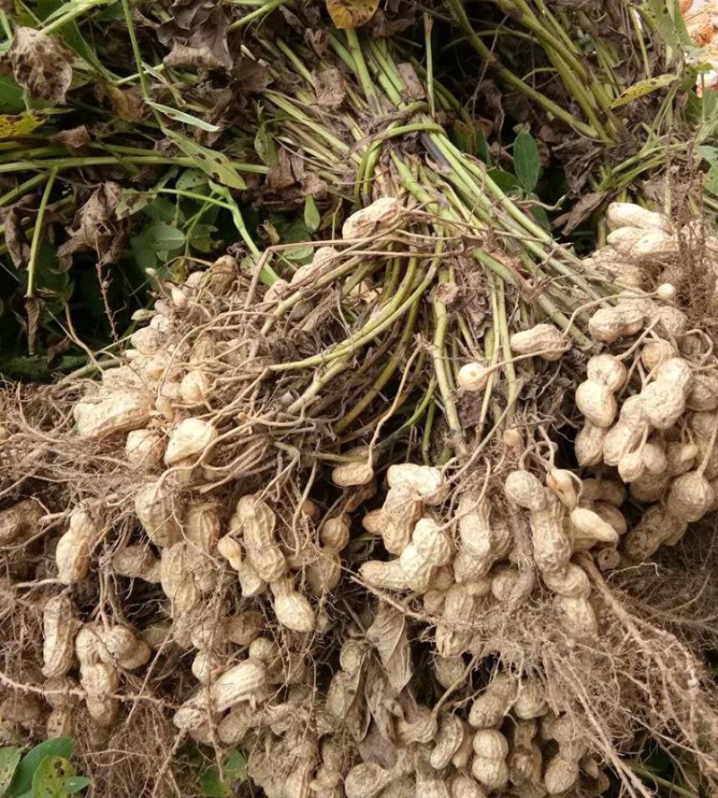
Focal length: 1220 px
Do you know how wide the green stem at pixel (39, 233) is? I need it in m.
I'd say 0.005 m.
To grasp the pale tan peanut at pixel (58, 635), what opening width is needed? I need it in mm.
About 14 mm across.
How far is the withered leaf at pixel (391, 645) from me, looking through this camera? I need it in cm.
Around 55.1 cm.
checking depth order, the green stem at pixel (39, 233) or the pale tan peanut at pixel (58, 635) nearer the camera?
The nearer one is the pale tan peanut.
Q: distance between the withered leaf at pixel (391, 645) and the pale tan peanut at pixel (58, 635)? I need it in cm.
About 15.0 cm apart.
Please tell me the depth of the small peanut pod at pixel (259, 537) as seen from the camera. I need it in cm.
Its depth is about 52.8 cm.
